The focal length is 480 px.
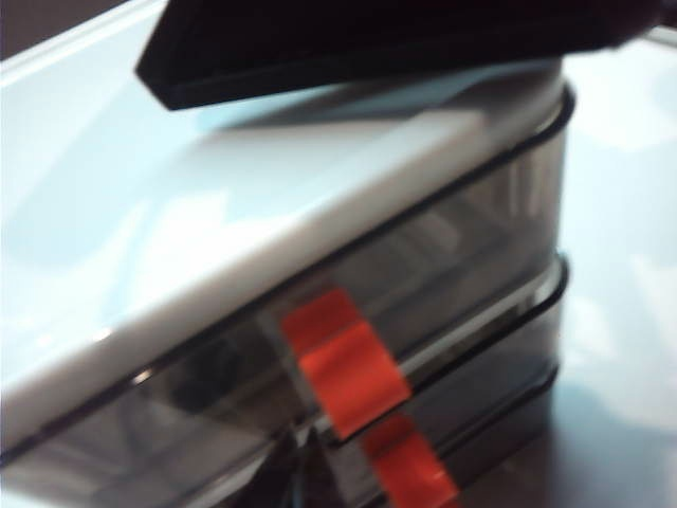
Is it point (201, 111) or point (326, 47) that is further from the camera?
point (201, 111)

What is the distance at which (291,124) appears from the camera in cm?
9.0

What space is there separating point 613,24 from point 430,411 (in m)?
0.10

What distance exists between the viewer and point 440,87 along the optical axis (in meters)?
0.09

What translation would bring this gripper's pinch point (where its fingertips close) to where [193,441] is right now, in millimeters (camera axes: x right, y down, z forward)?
(-21, -1, 0)

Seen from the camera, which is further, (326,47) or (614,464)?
(614,464)

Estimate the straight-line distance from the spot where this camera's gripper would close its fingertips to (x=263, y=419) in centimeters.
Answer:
1.1

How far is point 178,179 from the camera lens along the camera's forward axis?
8.8 cm

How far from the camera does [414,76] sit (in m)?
0.09

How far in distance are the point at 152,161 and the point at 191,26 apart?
2.6 centimetres

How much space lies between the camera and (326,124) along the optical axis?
87 millimetres

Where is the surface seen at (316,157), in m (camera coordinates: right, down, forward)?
(-0.005, -0.017, 0.081)

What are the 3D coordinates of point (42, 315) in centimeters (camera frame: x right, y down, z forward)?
(-4.6, 0.9, 7.2)

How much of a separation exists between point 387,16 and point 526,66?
0.086ft

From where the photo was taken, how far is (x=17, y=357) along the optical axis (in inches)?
2.67

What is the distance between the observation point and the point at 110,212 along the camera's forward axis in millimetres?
86

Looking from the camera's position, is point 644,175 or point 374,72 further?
point 644,175

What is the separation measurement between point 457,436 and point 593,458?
66 mm

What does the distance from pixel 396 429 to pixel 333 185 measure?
7.7cm

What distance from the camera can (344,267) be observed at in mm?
84

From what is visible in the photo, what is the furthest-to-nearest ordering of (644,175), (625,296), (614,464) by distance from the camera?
1. (644,175)
2. (625,296)
3. (614,464)

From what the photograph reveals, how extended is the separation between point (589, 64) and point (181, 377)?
372 mm

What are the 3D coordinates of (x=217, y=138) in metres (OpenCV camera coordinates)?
(-0.026, -0.023, 0.094)

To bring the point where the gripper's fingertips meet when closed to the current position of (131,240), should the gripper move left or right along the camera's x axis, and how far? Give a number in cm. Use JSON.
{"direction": "left", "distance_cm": 2.6}

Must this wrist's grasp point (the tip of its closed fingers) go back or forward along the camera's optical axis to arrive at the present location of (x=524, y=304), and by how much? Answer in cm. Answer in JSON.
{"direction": "forward", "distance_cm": 2.9}

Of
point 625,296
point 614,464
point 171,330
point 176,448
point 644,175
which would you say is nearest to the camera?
point 171,330

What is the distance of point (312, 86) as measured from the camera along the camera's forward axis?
0.276 ft
